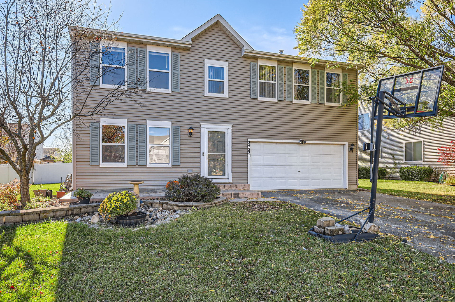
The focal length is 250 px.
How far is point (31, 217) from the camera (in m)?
5.047
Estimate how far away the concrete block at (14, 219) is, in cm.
487.1
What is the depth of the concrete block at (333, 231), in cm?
418.4
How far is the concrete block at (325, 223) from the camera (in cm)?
428.5
